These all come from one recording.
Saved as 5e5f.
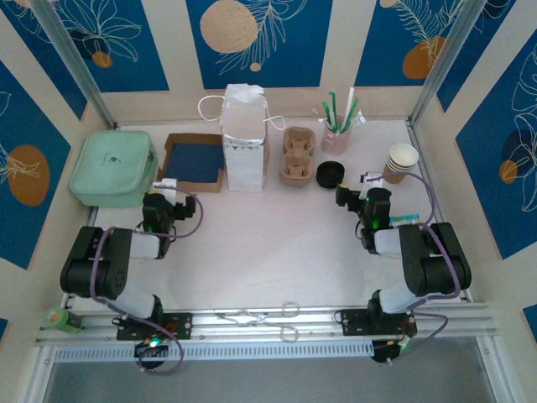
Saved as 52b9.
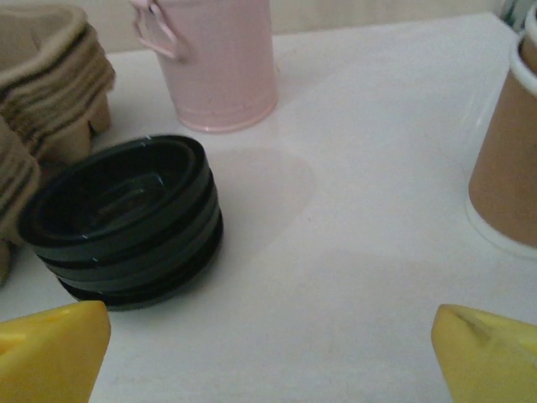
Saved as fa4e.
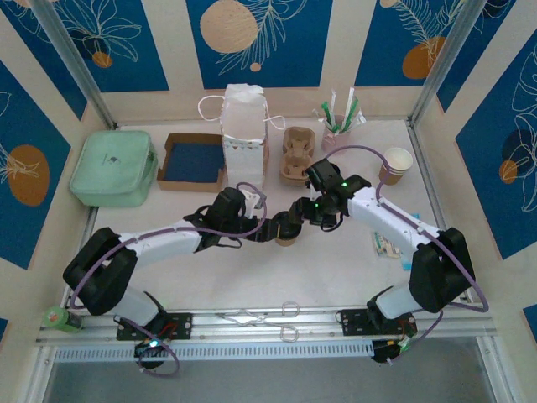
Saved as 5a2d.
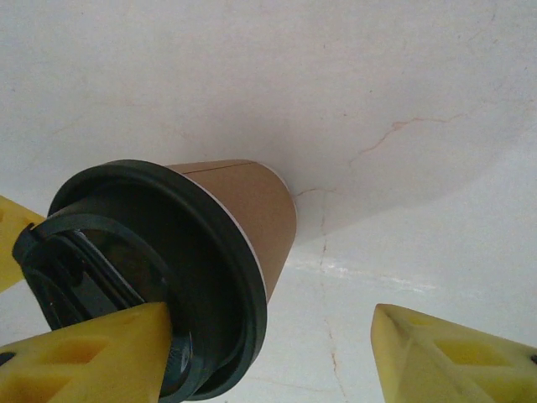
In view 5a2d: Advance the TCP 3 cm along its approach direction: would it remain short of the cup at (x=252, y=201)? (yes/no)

yes

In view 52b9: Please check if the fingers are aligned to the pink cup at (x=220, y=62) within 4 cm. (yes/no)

no

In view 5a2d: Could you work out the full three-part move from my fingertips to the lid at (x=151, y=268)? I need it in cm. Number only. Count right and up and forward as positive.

-3.3, 1.6, 0.2

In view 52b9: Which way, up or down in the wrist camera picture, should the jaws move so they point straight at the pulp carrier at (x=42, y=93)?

up

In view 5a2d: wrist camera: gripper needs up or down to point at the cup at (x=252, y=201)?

up

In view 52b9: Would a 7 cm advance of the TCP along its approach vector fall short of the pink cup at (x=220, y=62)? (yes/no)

yes

